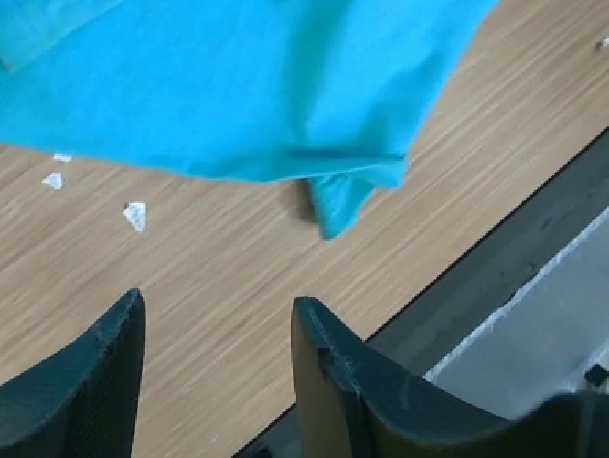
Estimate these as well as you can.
Relative to the camera, the spot at pixel 30,186 sits at a depth of 21 centimeters.
Relative to the camera, the spot at pixel 562,92 sits at a depth of 43 centimeters.
Relative to the camera, the spot at pixel 542,166 sits at a depth of 47 centimeters.
Relative to the camera, the spot at pixel 3,351 sits at a depth of 24 centimeters.
Relative to the camera, the spot at pixel 250,398 sits at a depth of 38 centimeters.
Relative to the camera, the spot at pixel 559,208 sits at a depth of 53 centimeters.
The spot at pixel 332,403 is at a depth of 9 centimeters.
